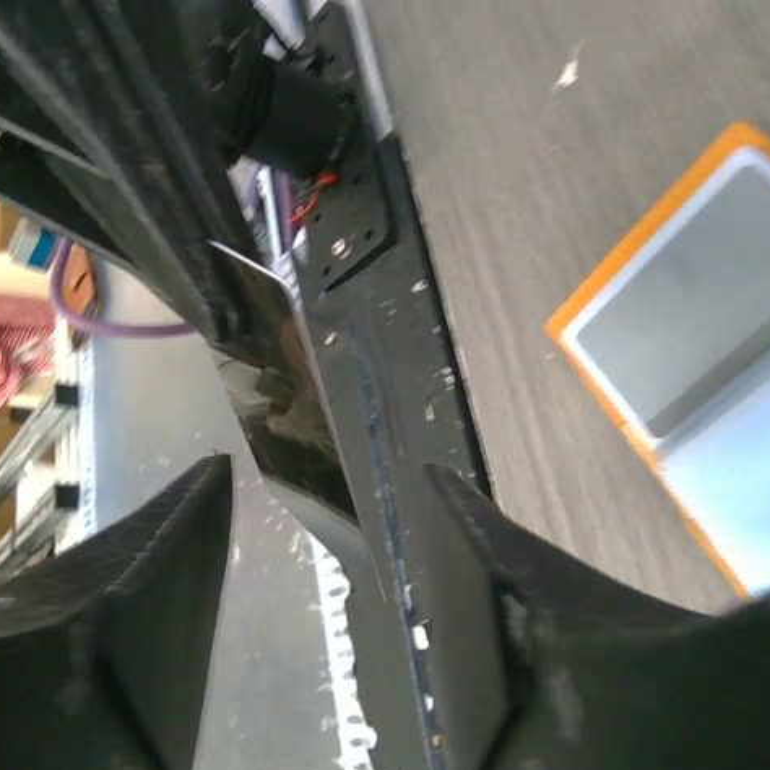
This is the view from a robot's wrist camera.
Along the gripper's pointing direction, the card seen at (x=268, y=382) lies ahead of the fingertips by 0.3 inches.
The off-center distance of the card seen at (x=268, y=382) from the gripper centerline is 0.4 inches left.
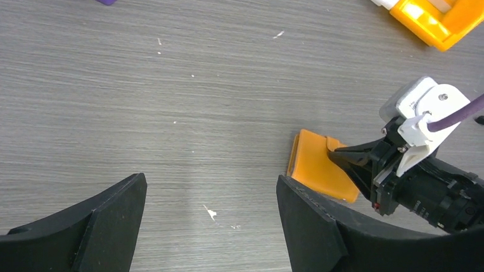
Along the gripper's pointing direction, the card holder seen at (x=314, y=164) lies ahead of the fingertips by 5.3 inches.
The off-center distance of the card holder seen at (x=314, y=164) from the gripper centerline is 5.4 inches right.
